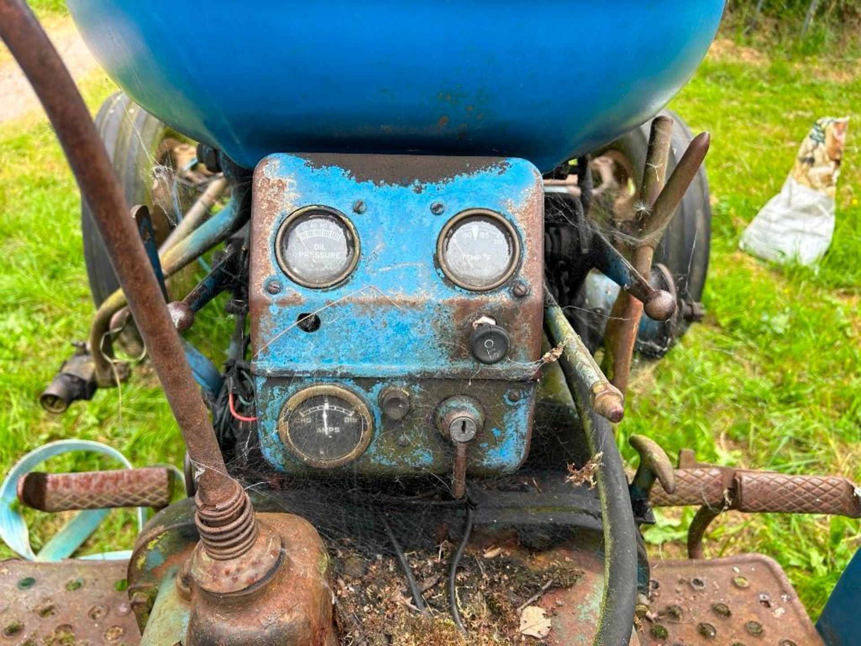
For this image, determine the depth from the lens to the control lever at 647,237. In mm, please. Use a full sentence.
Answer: The distance between the camera and the control lever at 647,237 comes out to 866 mm.
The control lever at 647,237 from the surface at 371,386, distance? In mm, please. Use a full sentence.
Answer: A straight line from the control lever at 647,237 to the surface at 371,386 would be 266 mm long.
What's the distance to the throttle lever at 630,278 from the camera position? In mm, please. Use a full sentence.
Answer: Along the camera's viewing axis, the throttle lever at 630,278 is 827 mm out.
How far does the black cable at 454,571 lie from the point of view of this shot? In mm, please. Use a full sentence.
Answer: The black cable at 454,571 appears at a camera distance of 773 mm.
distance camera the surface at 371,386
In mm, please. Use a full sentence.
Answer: From the lens, the surface at 371,386 is about 764 mm away.
